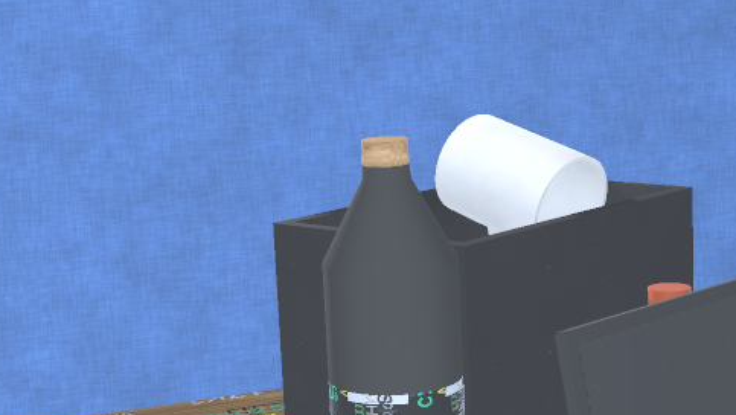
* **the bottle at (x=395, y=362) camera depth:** 94.4 cm
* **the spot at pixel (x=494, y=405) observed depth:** 111.9 cm
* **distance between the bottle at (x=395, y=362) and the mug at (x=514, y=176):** 32.3 cm
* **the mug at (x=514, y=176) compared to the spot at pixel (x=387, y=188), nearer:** the spot at pixel (x=387, y=188)
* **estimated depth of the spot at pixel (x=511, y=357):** 112.9 cm
